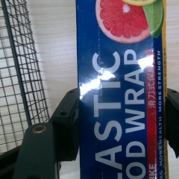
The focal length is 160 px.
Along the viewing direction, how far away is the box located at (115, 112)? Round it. About 7 centimeters.
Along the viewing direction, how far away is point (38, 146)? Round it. About 6 centimeters.
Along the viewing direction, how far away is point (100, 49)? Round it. About 7 centimeters.
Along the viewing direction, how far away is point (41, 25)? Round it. About 23 centimeters.
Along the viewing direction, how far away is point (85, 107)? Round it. About 7 centimeters.
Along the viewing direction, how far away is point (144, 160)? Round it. About 7 centimeters.
